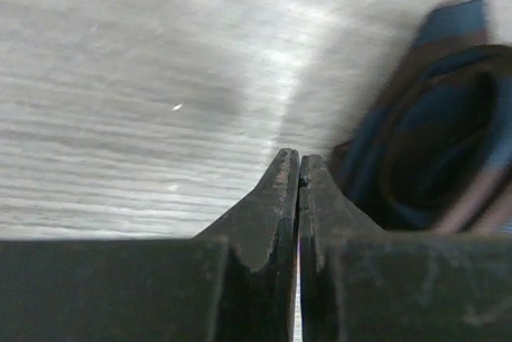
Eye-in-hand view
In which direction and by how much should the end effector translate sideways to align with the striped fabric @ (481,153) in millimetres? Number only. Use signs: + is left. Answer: -58
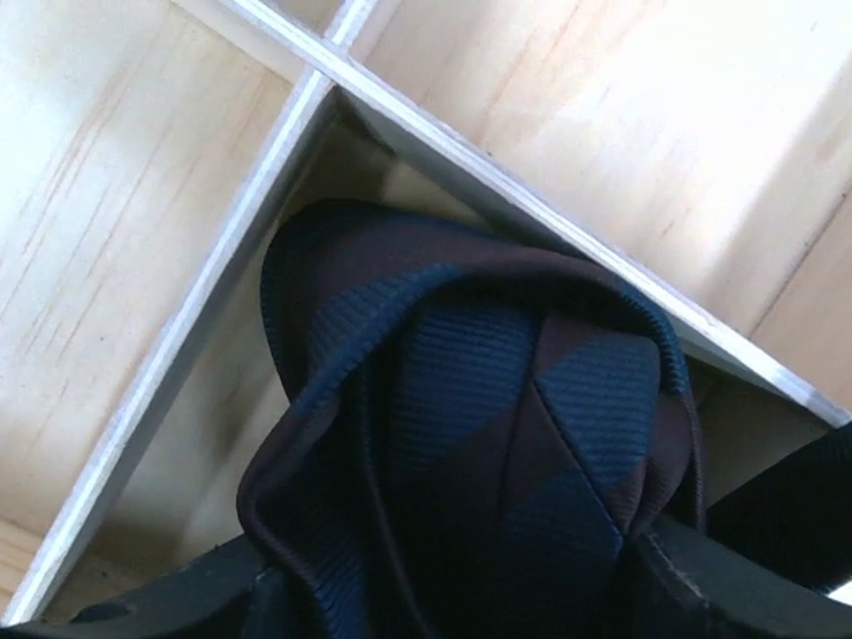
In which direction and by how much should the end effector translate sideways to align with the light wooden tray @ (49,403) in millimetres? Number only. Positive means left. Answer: +83
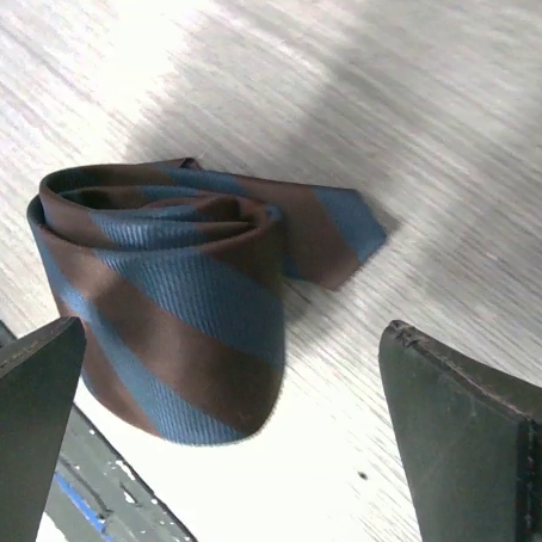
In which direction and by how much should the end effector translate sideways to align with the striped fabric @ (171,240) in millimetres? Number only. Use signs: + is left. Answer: +14
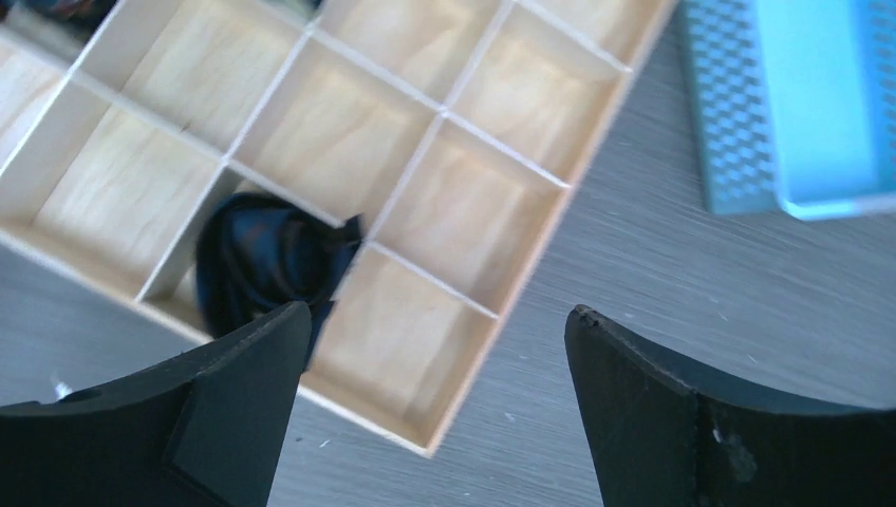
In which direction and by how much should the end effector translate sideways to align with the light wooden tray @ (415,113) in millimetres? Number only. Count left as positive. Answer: +18
